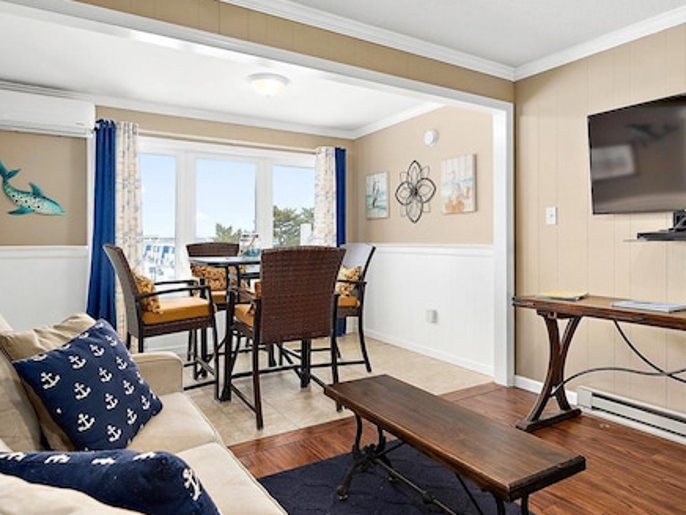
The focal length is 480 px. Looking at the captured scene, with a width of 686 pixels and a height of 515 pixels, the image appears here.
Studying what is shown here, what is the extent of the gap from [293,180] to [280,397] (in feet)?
9.93

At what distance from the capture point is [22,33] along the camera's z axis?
3208 millimetres

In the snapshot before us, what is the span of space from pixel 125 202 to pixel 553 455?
426 cm

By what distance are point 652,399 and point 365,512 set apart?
1967 mm

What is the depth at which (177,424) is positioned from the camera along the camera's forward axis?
5.61 ft

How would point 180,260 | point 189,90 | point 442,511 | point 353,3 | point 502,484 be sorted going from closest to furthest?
point 502,484, point 442,511, point 353,3, point 189,90, point 180,260

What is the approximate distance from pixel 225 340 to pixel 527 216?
2.40 m

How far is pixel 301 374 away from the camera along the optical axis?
3.69 meters

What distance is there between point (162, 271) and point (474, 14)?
3.76 meters

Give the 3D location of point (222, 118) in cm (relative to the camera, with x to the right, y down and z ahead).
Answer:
(-124, -144, 505)

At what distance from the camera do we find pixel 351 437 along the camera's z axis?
2797 millimetres

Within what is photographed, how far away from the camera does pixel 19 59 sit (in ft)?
12.0

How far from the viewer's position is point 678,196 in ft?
8.63

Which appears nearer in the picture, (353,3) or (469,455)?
(469,455)

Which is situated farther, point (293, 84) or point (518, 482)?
point (293, 84)

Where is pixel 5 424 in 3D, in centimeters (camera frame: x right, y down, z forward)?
(-91, 45, 134)

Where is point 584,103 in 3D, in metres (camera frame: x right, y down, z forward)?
(1.65, -1.05, 3.19)

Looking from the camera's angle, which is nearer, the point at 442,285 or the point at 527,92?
the point at 527,92

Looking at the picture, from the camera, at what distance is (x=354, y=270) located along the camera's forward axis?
14.0ft

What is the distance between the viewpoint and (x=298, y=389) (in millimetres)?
3640

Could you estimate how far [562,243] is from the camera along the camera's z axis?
335 cm

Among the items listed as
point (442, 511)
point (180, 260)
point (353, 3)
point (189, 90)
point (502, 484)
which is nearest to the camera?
point (502, 484)

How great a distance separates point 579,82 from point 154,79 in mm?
3292
